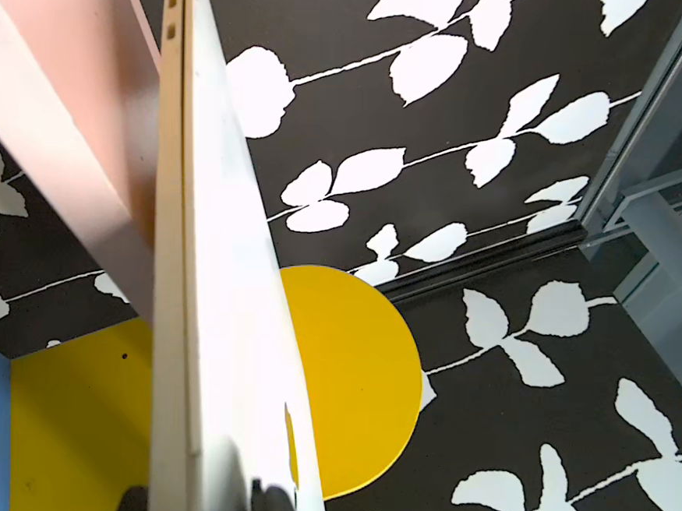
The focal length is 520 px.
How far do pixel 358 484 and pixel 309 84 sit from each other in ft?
1.099

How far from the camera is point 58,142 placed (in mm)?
76

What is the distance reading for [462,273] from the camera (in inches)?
36.88

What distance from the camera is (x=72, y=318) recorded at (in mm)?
671

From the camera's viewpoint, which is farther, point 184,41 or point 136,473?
point 136,473

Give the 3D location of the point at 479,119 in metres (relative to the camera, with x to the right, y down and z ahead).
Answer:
(0.151, -0.150, 0.660)

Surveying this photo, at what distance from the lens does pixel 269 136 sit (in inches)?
21.37

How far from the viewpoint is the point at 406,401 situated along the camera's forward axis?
489 millimetres

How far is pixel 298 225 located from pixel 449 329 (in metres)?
0.340

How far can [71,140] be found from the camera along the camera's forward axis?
0.253ft

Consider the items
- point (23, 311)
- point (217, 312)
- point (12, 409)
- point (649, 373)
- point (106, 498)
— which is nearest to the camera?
point (217, 312)

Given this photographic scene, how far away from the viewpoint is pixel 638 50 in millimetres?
667

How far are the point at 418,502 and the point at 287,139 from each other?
51.5 centimetres

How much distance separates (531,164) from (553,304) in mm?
244

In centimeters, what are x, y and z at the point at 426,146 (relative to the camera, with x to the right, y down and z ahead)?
(9.3, -12.3, 66.2)

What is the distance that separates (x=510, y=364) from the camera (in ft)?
2.901

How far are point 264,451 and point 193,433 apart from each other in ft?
0.198

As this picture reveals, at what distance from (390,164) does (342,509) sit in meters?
0.458

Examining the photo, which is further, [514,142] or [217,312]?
[514,142]

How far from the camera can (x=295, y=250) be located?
2.413 ft

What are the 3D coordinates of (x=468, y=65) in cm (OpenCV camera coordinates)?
(12.3, -18.5, 57.7)

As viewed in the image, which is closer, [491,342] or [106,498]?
[106,498]

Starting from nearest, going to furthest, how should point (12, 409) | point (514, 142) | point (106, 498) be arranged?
point (106, 498) < point (12, 409) < point (514, 142)
